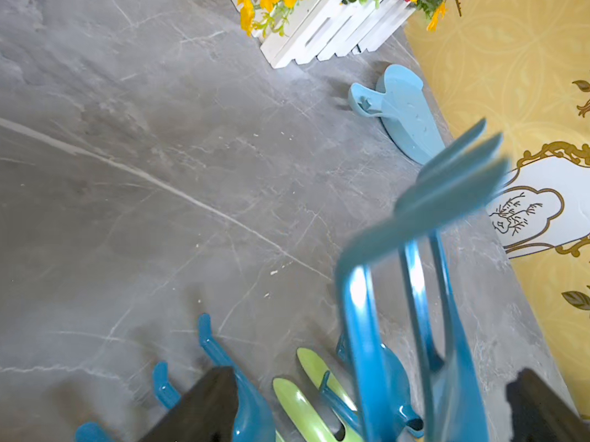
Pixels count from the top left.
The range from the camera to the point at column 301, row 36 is 33.2 cm.
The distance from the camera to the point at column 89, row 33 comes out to 28.4 cm.
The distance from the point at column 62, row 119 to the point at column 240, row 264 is 14.1 cm.
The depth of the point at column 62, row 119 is 25.7 cm.
